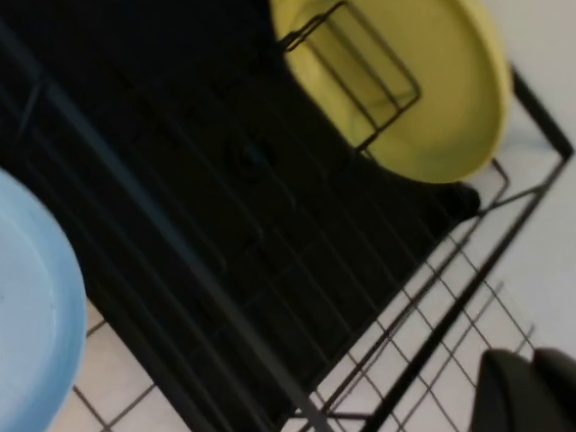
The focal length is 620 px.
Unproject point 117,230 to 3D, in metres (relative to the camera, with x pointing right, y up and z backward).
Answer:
(-0.108, -0.009, -0.392)

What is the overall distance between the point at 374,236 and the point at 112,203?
22.1cm

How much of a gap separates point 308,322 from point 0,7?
0.298 metres

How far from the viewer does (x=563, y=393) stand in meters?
0.097

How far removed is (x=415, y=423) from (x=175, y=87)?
31.5 cm

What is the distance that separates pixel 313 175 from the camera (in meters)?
0.500

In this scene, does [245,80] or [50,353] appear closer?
[50,353]

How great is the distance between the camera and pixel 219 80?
47.9cm

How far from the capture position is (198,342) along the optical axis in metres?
0.395

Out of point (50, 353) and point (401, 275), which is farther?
point (401, 275)

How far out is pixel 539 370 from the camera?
0.104 m

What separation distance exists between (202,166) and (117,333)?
136 mm

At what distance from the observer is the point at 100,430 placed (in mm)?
354

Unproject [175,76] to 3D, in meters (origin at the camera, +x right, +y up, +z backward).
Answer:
(-0.084, 0.104, -0.458)

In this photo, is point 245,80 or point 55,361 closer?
point 55,361

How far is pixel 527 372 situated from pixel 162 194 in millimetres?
347

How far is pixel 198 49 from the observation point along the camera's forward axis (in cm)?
47.7

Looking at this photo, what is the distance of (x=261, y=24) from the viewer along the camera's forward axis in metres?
0.520

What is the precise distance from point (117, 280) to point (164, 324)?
1.58 inches

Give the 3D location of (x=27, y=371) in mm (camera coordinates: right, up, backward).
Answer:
(-142, -85, -334)

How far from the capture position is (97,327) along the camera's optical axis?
37.2 centimetres
